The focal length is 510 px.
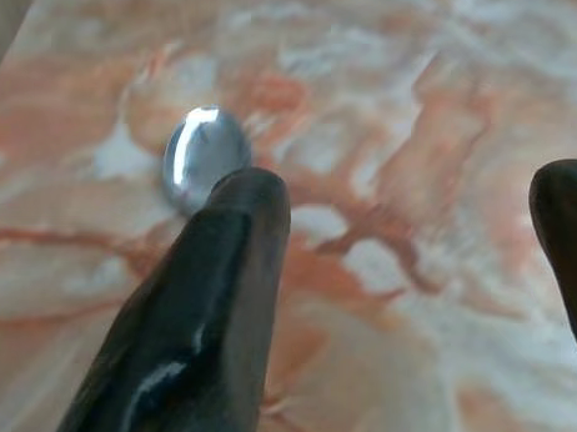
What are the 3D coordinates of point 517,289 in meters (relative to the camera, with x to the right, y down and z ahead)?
(0.078, 0.025, 0.168)

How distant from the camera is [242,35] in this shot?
286 mm

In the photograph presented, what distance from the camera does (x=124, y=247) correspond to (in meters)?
0.190

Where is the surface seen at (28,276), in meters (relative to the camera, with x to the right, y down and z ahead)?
(-0.087, 0.020, 0.180)

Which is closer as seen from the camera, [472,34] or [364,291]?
[364,291]

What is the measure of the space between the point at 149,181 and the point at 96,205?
0.022 meters

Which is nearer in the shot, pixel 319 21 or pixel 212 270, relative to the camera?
pixel 212 270

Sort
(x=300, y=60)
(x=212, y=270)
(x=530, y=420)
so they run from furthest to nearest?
(x=300, y=60)
(x=530, y=420)
(x=212, y=270)

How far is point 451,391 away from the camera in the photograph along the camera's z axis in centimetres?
14.5

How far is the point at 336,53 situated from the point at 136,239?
15.2cm

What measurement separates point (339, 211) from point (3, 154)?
14.5cm

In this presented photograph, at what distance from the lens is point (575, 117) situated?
0.234m

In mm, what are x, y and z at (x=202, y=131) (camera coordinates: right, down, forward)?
(-36, -36, 215)

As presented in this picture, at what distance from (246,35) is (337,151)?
0.371ft

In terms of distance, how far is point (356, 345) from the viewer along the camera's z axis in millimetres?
156

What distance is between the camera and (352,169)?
20.8 centimetres

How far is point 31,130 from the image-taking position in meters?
0.231

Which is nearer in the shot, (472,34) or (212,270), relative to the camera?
(212,270)

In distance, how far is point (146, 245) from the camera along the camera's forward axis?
192 mm

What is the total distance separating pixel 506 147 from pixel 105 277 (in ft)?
0.566

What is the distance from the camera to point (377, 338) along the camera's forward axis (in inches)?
6.17

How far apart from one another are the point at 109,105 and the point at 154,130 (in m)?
0.031

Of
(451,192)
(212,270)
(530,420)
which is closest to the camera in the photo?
(212,270)
